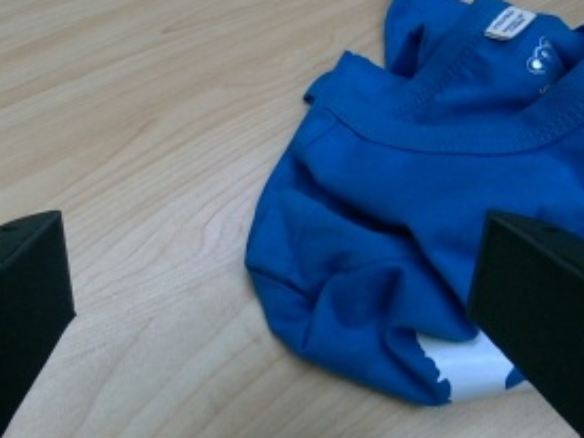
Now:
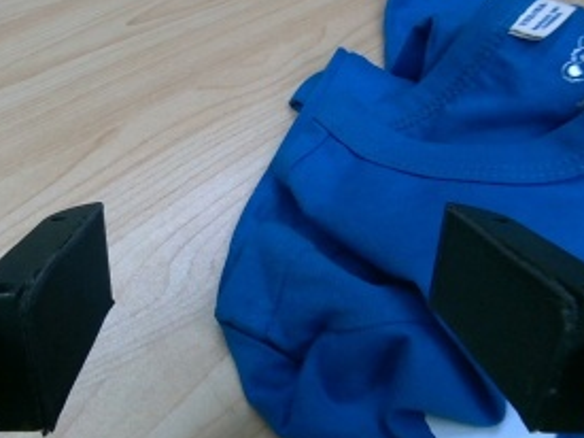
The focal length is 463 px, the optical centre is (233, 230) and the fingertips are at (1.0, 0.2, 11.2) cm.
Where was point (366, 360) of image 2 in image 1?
[369, 293]
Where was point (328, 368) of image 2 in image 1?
[338, 302]
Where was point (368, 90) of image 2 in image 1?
[370, 85]
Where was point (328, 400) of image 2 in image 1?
[338, 327]
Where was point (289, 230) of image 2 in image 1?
[306, 197]
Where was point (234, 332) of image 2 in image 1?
[261, 277]
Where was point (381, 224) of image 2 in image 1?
[381, 187]
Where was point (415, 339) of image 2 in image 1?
[407, 270]
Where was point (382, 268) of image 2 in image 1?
[382, 220]
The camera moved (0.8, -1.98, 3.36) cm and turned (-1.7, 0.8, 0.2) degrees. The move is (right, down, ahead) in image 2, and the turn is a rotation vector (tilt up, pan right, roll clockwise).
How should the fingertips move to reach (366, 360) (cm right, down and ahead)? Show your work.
Same point in image 1: (369, 293)
Lens distortion: small
Corrected for the turn = (369, 293) rotated by (1.7, -0.8, -0.2) degrees = (362, 278)
Parallax in y = 278 − 360 = -82 px
Pixels from centre = 278 − 230 = 48 px
Depth = (focal length × move down − pixels from centre × move ahead) / parallax = (463 × (-1.98) − 48 × 3.36) / (-82) = (-916.74 − 161.28) / (-82) = -1078.02 / (-82) = 13.1 cm
Right of the camera = (x − centre x) × depth / focal length = (366 − 233) × 13.1 / 463 = 3.8 cm
Down from the camera = (y − centre y) × depth / focal length = (360 − 230) × 13.1 / 463 = 3.7 cm
Offset = (right, down, depth) − fingertips = (3.8, 3.7, 13.1) − (1.0, 0.2, 11.2) = (2.8, 3.5, 1.9) cm
Between the fingers? no
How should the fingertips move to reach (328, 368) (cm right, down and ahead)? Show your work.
Same point in image 1: (338, 302)
Lens distortion: small
Corrected for the turn = (338, 302) rotated by (1.7, -0.8, -0.2) degrees = (331, 287)
Parallax in y = 287 − 368 = -81 px
Pixels from centre = 287 − 230 = 57 px
Depth = (focal length × move down − pixels from centre × move ahead) / parallax = (463 × (-1.98) − 57 × 3.36) / (-81) = (-916.74 − 191.52) / (-81) = -1108.26 / (-81) = 13.7 cm
Right of the camera = (x − centre x) × depth / focal length = (328 − 233) × 13.7 / 463 = 2.8 cm
Down from the camera = (y − centre y) × depth / focal length = (368 − 230) × 13.7 / 463 = 4.1 cm
Offset = (right, down, depth) − fingertips = (2.8, 4.1, 13.7) − (1.0, 0.2, 11.2) = (1.8, 3.9, 2.5) cm
Between the fingers? no
